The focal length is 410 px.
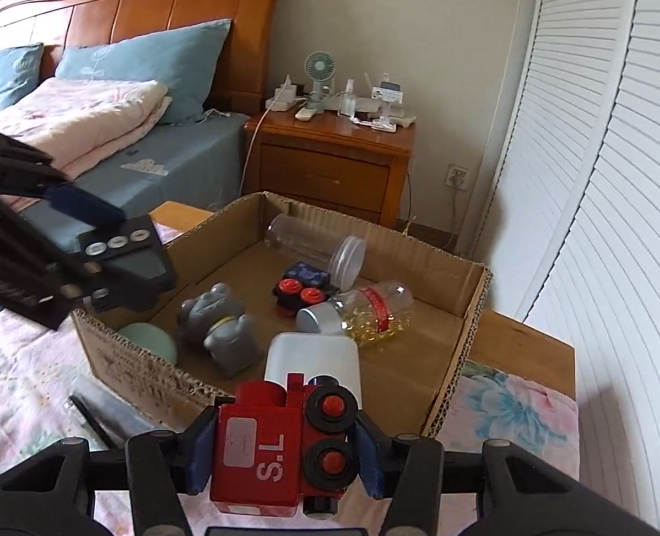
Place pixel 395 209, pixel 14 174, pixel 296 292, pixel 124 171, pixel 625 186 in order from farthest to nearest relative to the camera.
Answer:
pixel 395 209, pixel 124 171, pixel 625 186, pixel 296 292, pixel 14 174

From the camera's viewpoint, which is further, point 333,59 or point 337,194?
point 333,59

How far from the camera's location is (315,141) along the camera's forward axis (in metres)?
1.11

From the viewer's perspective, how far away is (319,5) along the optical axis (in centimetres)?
122.1

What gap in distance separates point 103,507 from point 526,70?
4.855 feet

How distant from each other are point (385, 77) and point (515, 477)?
54.89 inches

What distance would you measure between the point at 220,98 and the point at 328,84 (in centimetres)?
35.8

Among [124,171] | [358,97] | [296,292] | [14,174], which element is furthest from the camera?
[358,97]

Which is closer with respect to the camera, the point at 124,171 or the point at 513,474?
the point at 513,474

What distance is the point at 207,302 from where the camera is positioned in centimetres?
29.4

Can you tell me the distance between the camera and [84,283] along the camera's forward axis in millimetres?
143

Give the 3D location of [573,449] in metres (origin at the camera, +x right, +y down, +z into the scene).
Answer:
(0.217, 0.147, 0.286)

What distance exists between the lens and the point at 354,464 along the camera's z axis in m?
0.11

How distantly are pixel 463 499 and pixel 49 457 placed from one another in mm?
265

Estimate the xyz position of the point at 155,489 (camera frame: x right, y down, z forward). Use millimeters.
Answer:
(-32, 41, 64)

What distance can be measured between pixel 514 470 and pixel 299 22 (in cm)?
150.3

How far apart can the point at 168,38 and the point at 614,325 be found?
1.35 metres

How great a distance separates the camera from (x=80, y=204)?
8.51 inches

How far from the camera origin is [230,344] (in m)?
0.28

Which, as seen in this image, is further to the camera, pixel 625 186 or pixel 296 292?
pixel 625 186

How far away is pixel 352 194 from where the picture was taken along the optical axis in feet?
3.89

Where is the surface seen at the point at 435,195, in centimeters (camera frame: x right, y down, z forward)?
(40.7, -28.5, 153.5)

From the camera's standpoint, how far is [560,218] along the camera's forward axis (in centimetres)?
68.6
